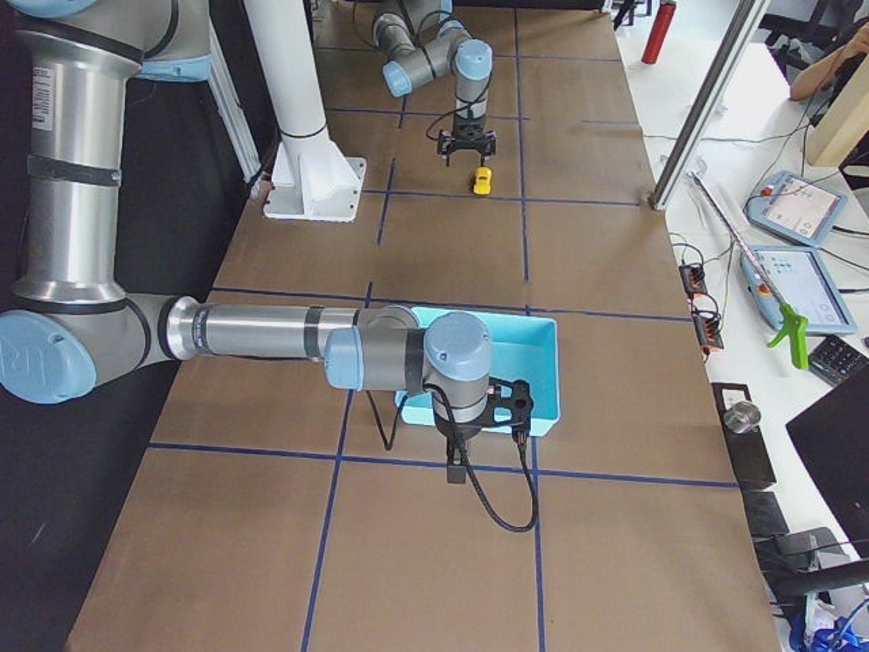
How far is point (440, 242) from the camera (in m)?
1.36
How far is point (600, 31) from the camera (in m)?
2.05
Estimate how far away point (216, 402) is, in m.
1.09
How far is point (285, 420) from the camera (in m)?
1.07
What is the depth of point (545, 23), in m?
2.08
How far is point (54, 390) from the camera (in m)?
0.58
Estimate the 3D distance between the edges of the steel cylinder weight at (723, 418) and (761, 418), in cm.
9.0
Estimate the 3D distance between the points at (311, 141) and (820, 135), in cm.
167.7
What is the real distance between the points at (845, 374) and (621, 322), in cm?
57.4
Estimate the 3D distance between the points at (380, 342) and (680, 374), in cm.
84.0
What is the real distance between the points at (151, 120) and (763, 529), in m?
1.55
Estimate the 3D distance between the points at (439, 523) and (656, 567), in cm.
40.0
